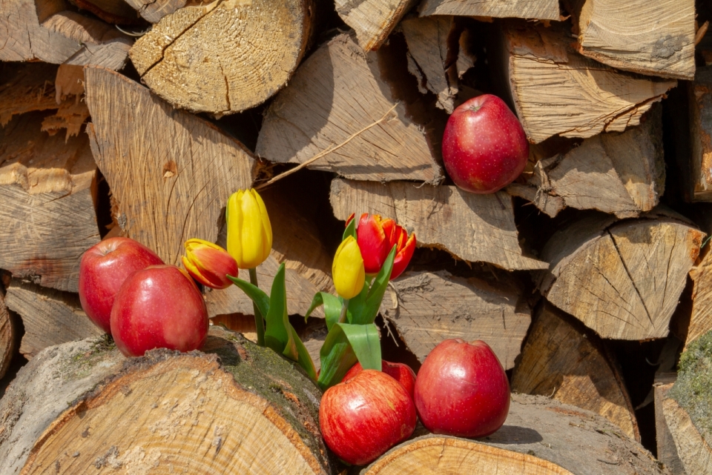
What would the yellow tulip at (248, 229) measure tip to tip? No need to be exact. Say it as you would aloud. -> Six centimetres
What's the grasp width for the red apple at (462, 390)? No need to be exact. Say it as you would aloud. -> Eight centimetres
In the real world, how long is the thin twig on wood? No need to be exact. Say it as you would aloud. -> Fifteen centimetres
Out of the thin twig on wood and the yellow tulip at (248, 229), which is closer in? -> The yellow tulip
